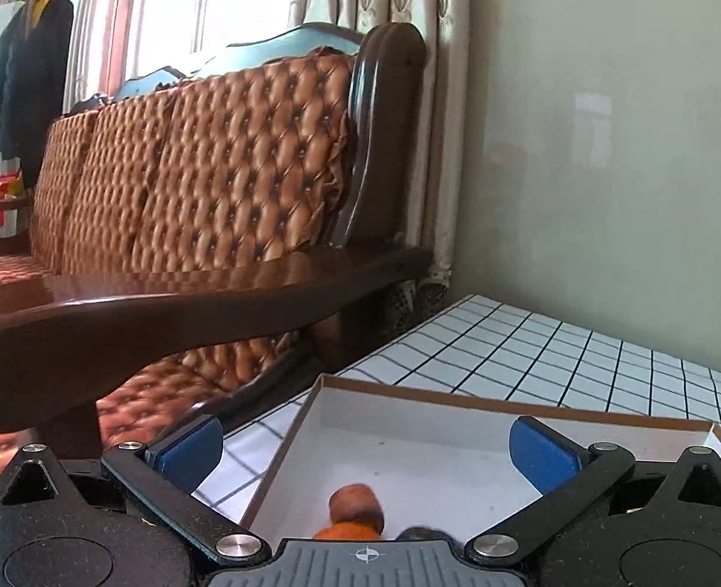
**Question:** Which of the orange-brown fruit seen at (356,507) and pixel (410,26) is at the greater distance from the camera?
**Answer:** pixel (410,26)

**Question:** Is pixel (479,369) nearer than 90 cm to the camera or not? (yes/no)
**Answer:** yes

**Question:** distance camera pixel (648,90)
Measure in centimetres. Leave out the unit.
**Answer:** 46.3

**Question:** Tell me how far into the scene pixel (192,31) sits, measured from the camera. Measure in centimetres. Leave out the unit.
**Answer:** 110.8

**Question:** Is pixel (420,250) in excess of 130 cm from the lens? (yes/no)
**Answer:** no

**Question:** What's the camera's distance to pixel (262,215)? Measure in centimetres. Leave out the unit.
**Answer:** 61.0

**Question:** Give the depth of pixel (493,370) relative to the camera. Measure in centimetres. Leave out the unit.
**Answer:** 43.1

